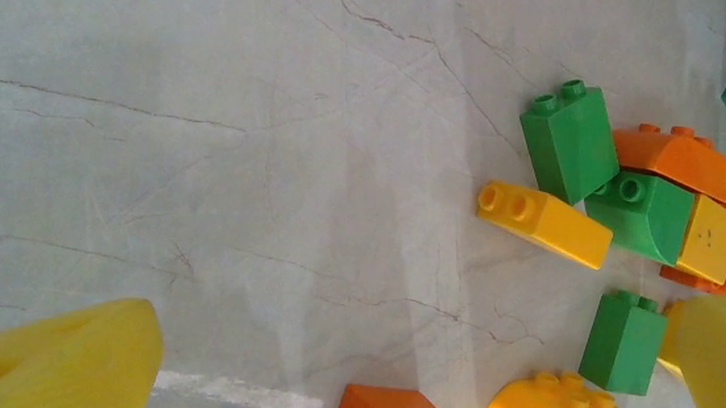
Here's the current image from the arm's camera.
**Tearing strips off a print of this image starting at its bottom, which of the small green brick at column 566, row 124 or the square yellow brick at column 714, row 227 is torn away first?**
the square yellow brick

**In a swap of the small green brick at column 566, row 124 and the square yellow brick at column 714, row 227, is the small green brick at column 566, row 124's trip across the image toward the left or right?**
right

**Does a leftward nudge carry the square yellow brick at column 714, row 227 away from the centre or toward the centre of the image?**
toward the centre

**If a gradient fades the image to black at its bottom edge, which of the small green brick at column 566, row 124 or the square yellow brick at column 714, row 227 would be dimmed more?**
the square yellow brick

